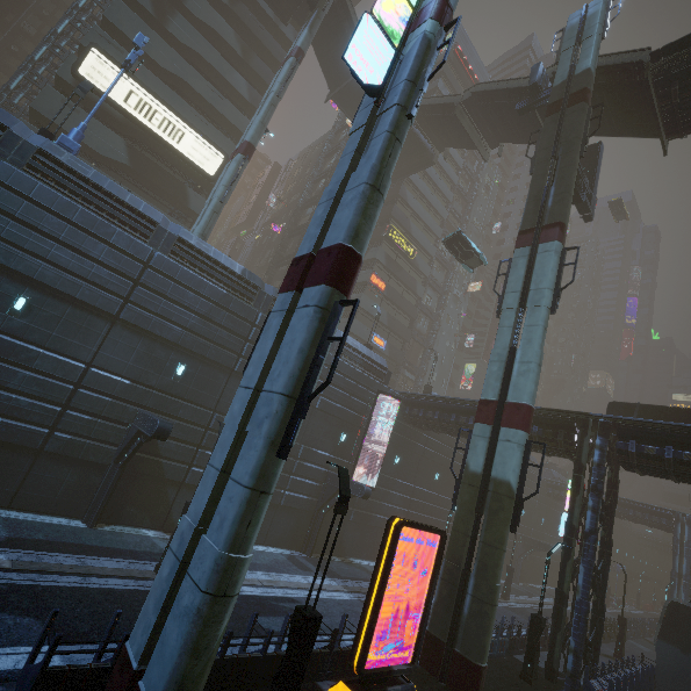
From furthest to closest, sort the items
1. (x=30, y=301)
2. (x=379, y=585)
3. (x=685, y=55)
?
(x=685, y=55)
(x=30, y=301)
(x=379, y=585)

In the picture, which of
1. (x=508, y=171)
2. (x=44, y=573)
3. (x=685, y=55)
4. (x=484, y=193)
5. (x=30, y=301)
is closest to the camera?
(x=44, y=573)

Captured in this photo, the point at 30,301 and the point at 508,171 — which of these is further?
the point at 508,171

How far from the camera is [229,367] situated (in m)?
19.9

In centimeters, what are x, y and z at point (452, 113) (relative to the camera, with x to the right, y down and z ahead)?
(918, -1987, 3162)

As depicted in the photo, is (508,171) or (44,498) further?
(508,171)

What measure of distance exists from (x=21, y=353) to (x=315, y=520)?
56.9ft

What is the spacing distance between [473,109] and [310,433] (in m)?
29.7

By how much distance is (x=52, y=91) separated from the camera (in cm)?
2422

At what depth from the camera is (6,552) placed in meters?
11.4

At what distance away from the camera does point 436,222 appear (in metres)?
48.0

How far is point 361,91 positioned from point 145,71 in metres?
18.5

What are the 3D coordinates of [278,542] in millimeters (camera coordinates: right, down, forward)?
(-3941, 11623, 21976)

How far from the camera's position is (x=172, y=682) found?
237 inches

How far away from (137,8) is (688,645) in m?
53.3

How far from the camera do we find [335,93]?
35971mm

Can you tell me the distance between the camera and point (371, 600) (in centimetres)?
950

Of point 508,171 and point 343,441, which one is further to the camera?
point 508,171

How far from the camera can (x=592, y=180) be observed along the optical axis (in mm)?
24358

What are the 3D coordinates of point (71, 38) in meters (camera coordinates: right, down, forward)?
(-22.41, -25.11, 30.30)

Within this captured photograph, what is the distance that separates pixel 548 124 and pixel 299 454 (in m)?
23.8

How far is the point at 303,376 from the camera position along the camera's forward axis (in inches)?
299

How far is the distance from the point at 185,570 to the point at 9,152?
1718 centimetres
